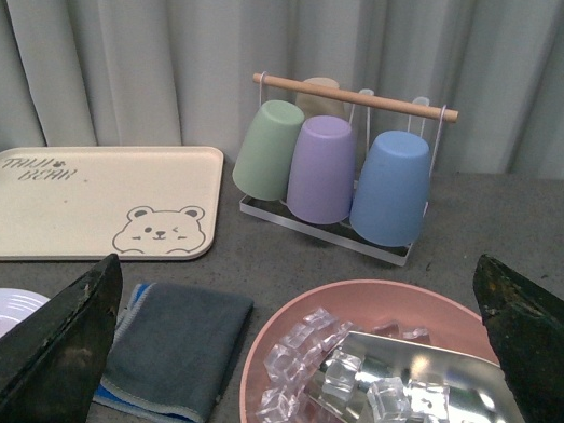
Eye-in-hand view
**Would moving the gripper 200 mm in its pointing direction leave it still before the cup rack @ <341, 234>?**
Yep

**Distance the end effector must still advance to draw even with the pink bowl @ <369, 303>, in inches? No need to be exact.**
About 7 in

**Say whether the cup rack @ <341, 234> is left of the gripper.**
Nope

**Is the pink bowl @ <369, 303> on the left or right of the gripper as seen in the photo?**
Right

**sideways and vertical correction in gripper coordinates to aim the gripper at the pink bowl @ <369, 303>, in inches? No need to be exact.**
3 in to the right and 8 in down

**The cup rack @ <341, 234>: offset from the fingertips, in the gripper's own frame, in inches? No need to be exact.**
4 in to the right, 10 in down and 13 in forward

